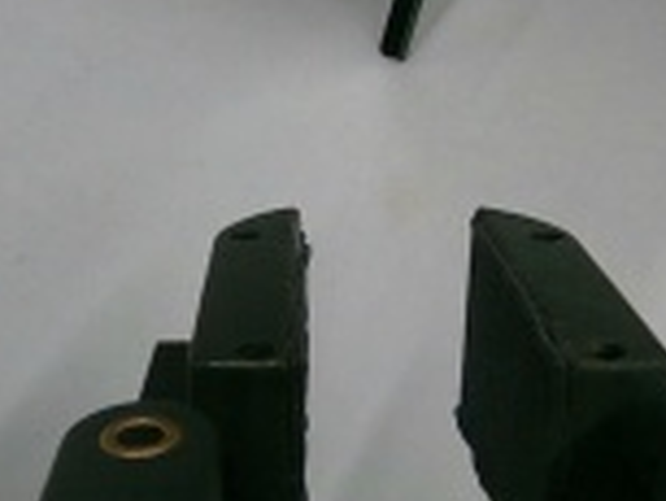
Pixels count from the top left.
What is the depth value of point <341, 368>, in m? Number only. 0.15
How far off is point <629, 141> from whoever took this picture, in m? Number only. 0.19
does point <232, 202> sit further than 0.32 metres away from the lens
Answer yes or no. No.
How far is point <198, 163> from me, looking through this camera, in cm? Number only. 17
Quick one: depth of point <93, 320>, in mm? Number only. 147
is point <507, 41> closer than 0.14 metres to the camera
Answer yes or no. No.
